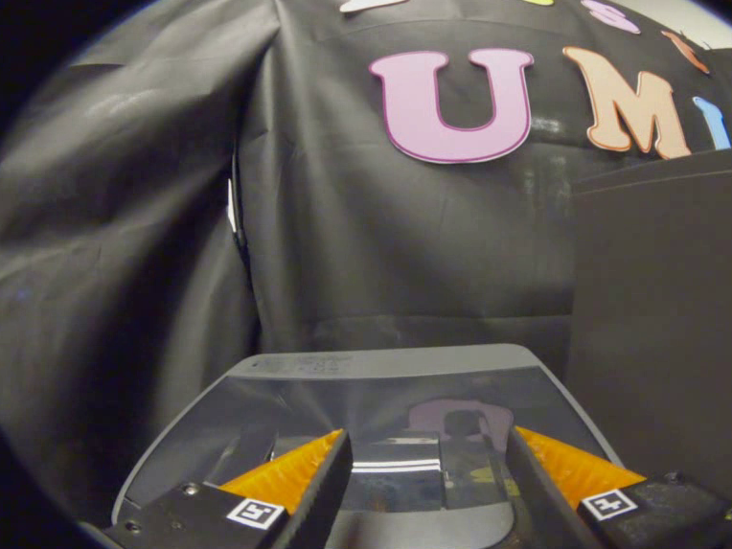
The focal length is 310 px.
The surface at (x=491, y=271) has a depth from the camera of 519 millimeters.
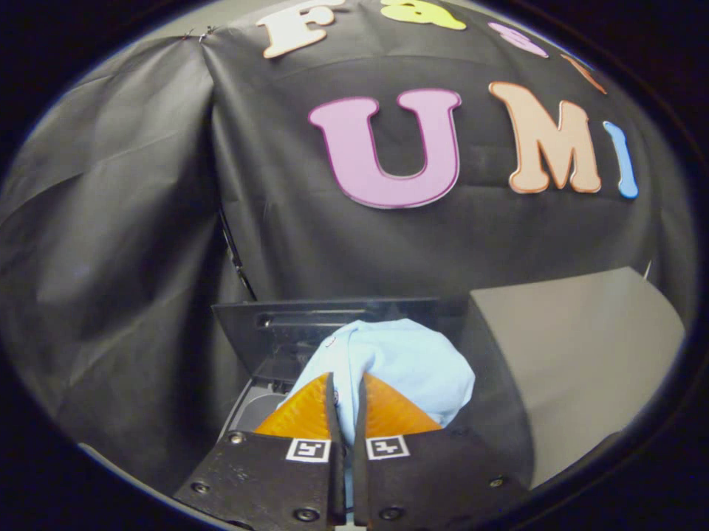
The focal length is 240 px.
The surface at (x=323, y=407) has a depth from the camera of 91 millimeters.
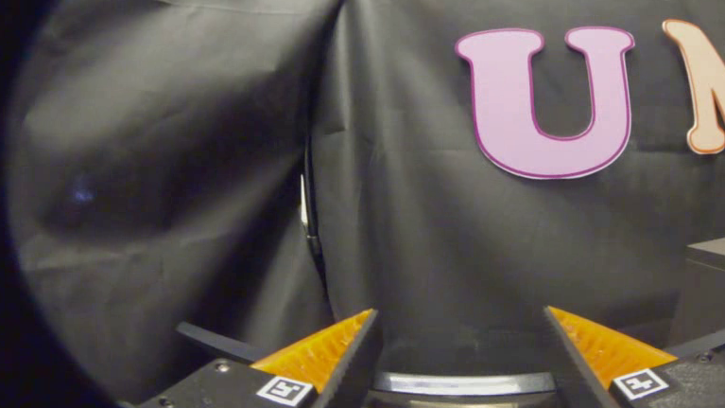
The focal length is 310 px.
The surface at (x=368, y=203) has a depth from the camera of 474 millimeters.
